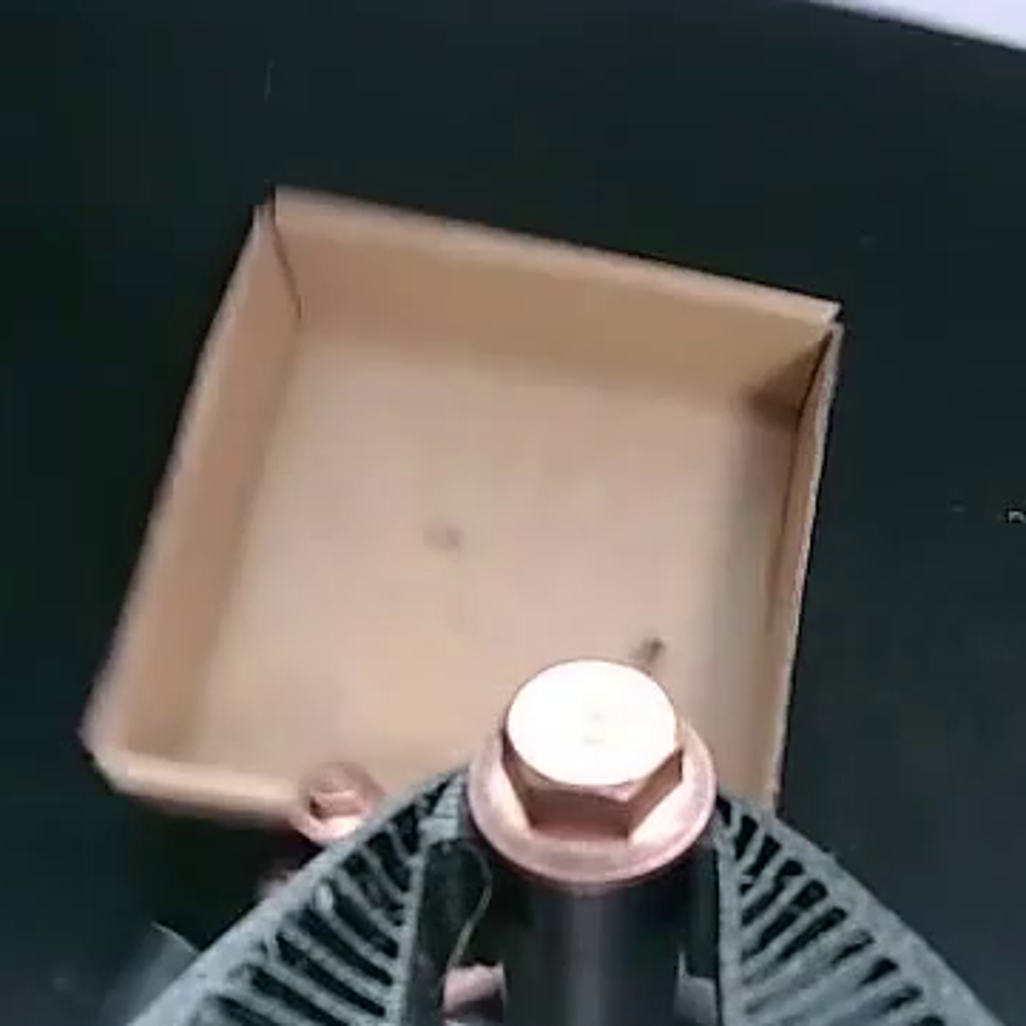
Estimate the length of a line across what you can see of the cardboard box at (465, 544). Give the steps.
Actual size ≈ 16.3 cm
Opposite edges: (163, 484), (796, 611)
Size in the image = √((796 - 163)² + (611 - 484)²) = 646 px
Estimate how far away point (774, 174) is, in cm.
41.6
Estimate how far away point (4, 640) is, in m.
0.350
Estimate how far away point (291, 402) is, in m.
0.371
